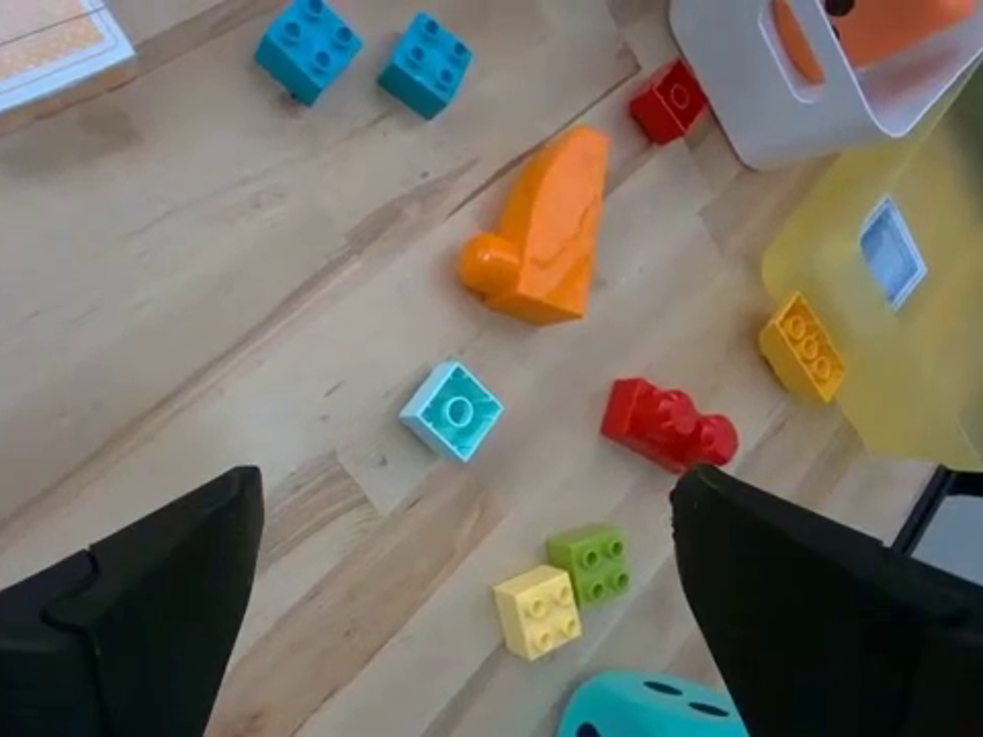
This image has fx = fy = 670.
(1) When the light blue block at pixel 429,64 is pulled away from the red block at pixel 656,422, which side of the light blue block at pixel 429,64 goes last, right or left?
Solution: right
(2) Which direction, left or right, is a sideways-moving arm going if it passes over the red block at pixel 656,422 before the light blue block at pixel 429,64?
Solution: left
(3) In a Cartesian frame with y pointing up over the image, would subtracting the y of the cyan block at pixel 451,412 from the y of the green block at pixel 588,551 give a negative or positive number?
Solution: negative
